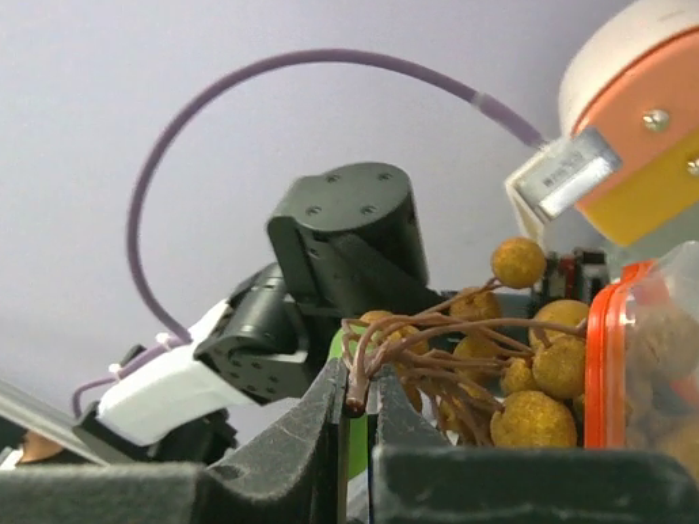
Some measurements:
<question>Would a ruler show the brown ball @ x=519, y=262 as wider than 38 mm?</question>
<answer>nope</answer>
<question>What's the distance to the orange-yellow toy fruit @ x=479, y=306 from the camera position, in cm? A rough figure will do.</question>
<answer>about 26 cm</answer>
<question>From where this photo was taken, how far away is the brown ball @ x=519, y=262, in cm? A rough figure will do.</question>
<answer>about 23 cm</answer>
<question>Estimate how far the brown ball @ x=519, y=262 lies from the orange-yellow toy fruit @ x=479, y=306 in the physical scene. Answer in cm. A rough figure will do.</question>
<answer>about 4 cm</answer>
